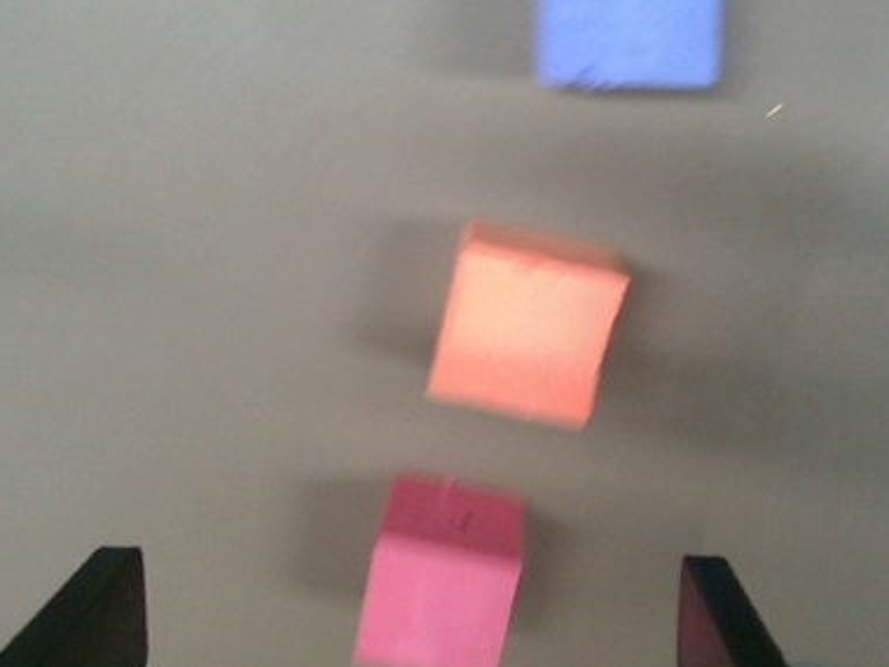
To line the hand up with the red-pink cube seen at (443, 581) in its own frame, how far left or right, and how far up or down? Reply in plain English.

The gripper should go 1mm left and 86mm down.

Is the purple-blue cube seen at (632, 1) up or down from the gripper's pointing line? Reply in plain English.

It's up in the gripper's frame.

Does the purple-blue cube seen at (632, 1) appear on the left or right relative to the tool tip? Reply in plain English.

Right, no doubt.

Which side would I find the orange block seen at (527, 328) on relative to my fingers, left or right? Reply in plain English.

The answer is right.

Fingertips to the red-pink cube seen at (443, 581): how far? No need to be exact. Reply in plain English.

It measures 216mm.

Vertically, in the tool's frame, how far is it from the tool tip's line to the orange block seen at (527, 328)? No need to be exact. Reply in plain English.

I'd say 21mm up.

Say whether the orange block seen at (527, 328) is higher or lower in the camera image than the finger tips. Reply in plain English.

The orange block seen at (527, 328) is higher in the camera image.

